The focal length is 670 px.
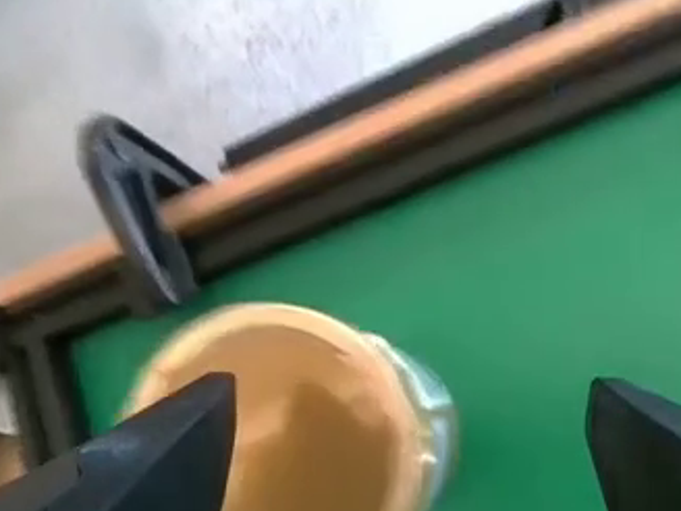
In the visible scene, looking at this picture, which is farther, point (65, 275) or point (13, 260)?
point (13, 260)

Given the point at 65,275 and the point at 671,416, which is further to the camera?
the point at 65,275

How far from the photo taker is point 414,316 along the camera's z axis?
0.752ft

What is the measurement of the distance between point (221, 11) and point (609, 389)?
1315 millimetres

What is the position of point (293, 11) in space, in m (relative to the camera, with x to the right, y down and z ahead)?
(-0.085, -0.444, 1.255)

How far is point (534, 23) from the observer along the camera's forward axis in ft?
2.02

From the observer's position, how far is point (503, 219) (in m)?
0.23

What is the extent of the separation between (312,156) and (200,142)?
1.05 metres

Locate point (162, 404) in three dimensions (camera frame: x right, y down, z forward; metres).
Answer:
(-0.024, 0.020, 0.092)

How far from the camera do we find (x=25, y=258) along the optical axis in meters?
1.28

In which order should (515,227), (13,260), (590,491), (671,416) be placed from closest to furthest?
(671,416) → (590,491) → (515,227) → (13,260)

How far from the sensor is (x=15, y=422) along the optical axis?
0.24m

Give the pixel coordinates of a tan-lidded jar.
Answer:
[291,458]

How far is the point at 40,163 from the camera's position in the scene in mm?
1324

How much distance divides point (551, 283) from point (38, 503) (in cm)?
18.6

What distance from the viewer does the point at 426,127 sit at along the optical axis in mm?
227

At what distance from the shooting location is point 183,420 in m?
0.09

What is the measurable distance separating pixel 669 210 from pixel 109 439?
0.20 metres
